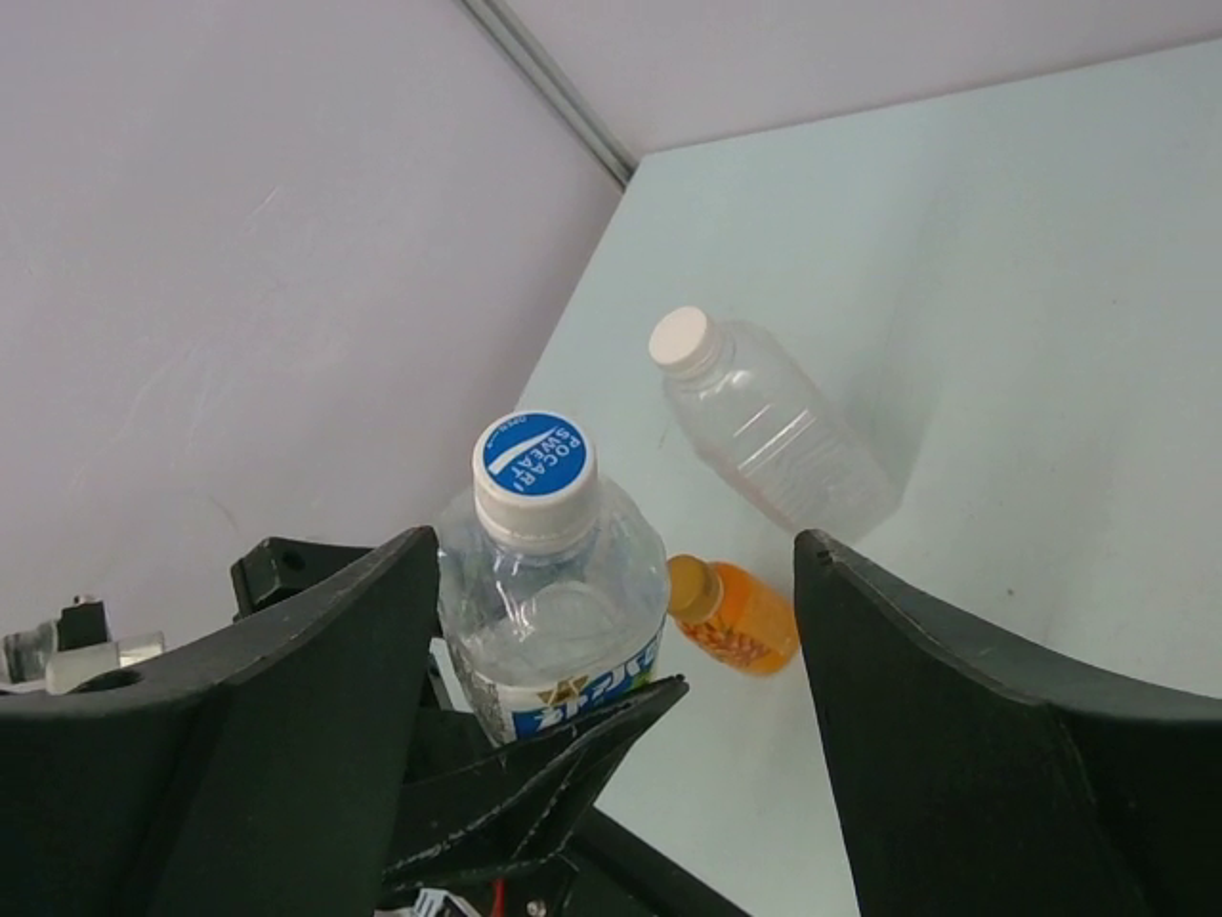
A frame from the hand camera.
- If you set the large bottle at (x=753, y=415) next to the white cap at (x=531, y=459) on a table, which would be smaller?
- The white cap.
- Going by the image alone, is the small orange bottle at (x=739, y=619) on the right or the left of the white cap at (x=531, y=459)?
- Right.
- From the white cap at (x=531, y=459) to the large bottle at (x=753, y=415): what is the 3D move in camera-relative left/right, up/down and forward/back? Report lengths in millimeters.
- Right: 97 mm, up: 27 mm, forward: 257 mm.
